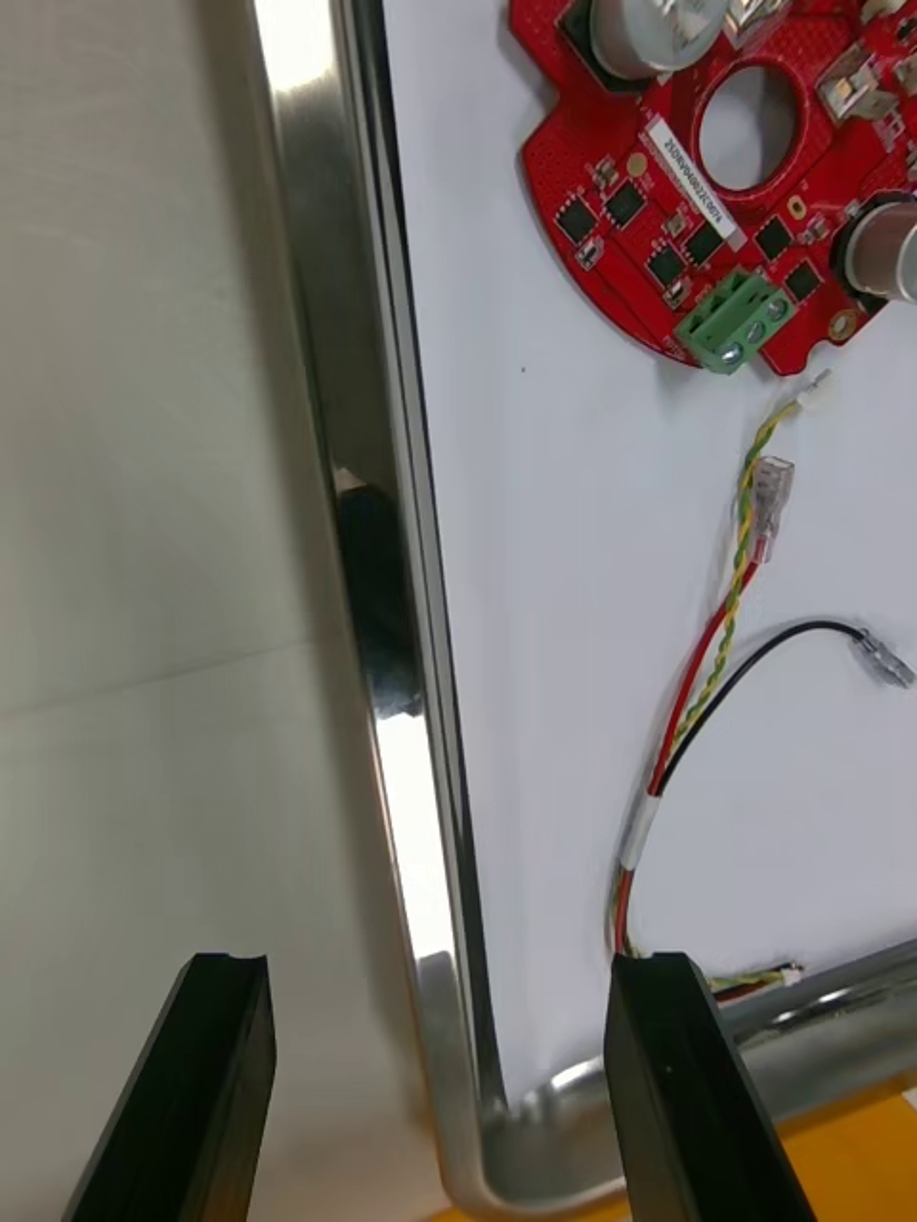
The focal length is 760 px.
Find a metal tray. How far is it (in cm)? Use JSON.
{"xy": [323, 90], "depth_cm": 11.3}
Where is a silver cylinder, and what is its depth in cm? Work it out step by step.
Position in the image: (883, 252)
Endpoints: (880, 207), (880, 294)
Size in the image = 294 − 207 = 87 px
Real size ≈ 1.5 cm
Distance = focal length × real size ÷ size in the image = 760 × 1.5 ÷ 87 = 13.1 cm
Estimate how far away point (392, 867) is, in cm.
17.0
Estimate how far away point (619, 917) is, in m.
0.208
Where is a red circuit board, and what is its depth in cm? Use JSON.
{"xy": [822, 176], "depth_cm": 13.5}
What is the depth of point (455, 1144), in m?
0.205
